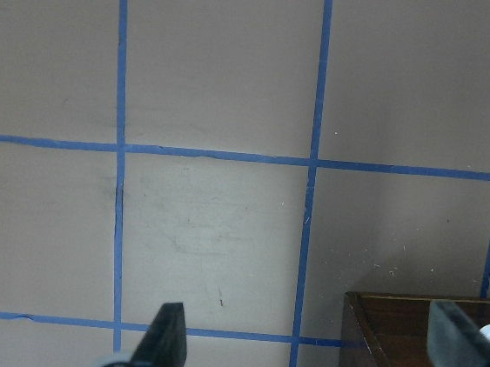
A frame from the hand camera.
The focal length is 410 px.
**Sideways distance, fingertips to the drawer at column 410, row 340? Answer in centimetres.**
Right 12 cm.

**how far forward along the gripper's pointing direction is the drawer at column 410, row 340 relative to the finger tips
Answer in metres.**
0.22 m.

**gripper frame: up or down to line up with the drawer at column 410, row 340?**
Down.

